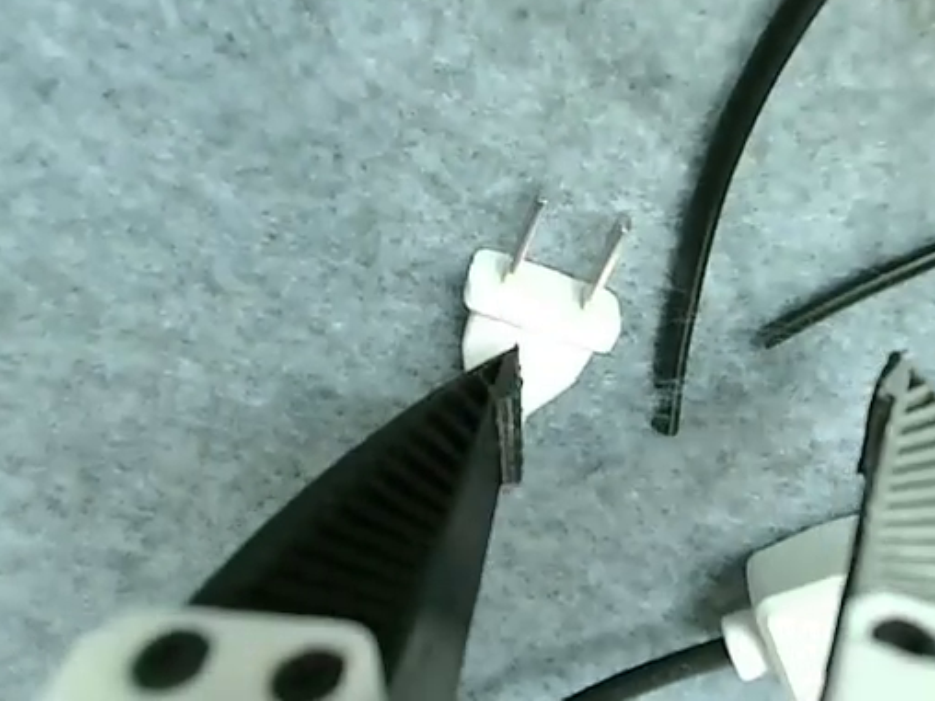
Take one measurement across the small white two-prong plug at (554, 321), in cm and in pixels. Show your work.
Actual size ≈ 2.4 cm
Edges: (469, 319), (621, 324)
Apparent size = sqrt((621 - 469)^2 + (324 - 319)^2) = 152 px
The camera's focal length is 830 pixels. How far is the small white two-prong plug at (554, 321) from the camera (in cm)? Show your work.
Depth = focal length * actual size / apparent size = 830 * 2.4 / 152 = 13.1 cm
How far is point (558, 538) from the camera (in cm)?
15.6
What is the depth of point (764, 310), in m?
0.13
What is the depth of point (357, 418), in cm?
14.4
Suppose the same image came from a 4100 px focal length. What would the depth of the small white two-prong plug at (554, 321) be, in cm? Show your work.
Depth = focal length * actual size / apparent size = 4100 * 2.4 / 152 = 64.7 cm
